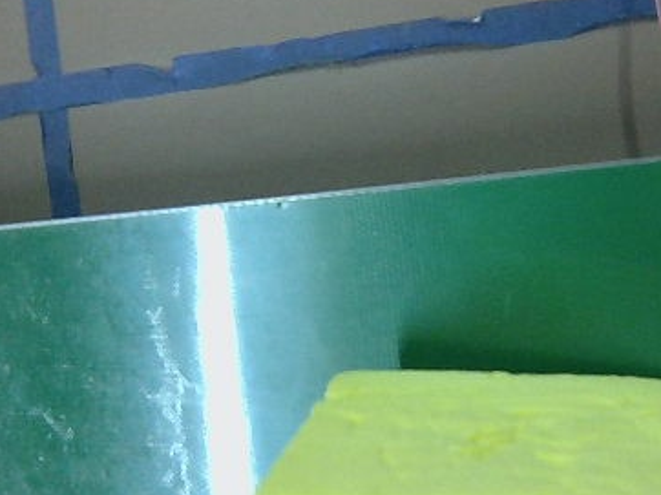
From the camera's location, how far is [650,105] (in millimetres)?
205

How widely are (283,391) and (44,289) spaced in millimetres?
58

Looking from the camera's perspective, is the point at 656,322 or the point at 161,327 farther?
the point at 161,327

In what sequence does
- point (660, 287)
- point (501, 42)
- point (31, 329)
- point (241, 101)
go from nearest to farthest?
point (660, 287), point (31, 329), point (501, 42), point (241, 101)

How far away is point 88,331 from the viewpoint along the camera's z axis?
187 millimetres

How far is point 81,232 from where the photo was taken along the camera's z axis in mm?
185

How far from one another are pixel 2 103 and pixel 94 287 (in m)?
0.110

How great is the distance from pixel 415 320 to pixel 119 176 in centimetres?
12.9

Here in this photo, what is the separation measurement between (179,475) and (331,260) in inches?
2.29

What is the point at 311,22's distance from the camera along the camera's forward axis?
23.4 centimetres

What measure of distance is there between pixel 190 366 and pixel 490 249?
6.8 cm

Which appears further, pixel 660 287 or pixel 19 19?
pixel 19 19

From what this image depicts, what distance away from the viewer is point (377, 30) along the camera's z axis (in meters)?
0.228

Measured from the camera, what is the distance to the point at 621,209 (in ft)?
0.477

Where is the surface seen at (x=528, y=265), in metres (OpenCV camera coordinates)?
(0.036, 0.003, 0.152)

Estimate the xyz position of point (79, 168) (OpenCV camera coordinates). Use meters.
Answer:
(-0.073, -0.023, 0.263)

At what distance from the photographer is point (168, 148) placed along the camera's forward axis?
9.93 inches

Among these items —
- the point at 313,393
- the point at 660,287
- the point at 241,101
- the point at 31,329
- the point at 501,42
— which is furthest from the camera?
the point at 241,101

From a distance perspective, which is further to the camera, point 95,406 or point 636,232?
point 95,406

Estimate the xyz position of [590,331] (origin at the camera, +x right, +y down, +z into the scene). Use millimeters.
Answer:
(47, 15, 149)

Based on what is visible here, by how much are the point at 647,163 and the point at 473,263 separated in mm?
36

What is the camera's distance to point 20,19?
0.266 m

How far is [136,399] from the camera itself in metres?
0.184
